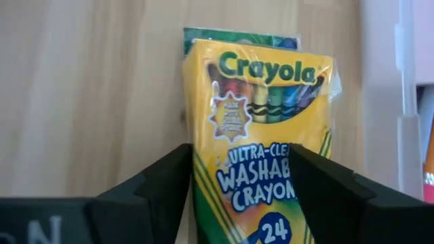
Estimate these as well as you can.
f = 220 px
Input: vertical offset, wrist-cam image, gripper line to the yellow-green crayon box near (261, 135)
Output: Go 0.016m up.
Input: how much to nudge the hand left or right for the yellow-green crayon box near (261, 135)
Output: 0.009m right.
